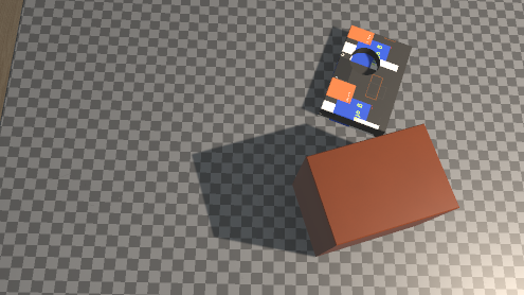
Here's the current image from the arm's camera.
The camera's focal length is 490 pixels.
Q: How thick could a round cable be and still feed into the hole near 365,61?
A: ~2.4 cm
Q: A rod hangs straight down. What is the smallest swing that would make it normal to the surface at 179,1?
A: ~0 deg
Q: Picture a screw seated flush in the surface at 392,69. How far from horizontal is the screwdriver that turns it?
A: ~90 deg
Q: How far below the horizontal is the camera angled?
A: ~73 deg
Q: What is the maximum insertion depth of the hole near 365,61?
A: ~0.9 cm
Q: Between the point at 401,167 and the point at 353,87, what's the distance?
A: ~10.2 cm
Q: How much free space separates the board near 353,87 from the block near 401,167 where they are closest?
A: ~1.6 cm
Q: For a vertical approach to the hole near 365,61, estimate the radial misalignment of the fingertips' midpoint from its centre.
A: ~21.3 cm
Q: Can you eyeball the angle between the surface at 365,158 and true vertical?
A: ~90 deg
